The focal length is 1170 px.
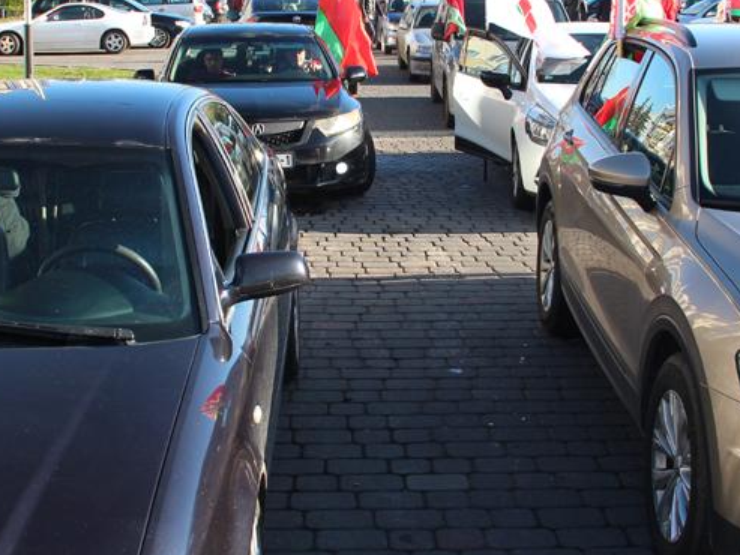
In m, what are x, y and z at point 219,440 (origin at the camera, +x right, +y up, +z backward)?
(-0.38, -0.41, -3.00)

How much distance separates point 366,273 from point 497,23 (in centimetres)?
432

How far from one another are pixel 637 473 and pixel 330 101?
20.1ft

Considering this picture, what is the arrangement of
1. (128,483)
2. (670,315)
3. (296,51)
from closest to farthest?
(128,483), (670,315), (296,51)

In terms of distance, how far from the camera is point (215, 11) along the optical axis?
40023 millimetres

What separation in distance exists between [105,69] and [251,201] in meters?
21.2

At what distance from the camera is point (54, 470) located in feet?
8.97

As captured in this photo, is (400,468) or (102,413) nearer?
(102,413)

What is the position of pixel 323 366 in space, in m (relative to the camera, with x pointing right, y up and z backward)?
(-0.25, -0.48, -6.38)

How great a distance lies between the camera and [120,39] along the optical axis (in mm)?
31303

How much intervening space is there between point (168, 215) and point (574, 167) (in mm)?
3013

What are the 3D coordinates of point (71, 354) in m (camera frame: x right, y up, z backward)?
(-0.83, -0.21, -3.26)

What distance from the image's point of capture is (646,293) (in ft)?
14.7

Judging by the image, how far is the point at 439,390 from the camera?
6.01 m

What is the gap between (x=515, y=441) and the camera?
5360 mm

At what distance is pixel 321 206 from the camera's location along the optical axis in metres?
11.1

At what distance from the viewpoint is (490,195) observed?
11610 mm

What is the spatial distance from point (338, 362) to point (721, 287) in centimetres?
299

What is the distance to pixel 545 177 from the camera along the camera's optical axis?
22.7ft

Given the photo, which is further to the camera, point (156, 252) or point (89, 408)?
point (156, 252)

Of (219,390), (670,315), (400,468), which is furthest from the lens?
(400,468)

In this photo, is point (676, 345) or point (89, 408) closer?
point (89, 408)

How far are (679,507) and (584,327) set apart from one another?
170 centimetres
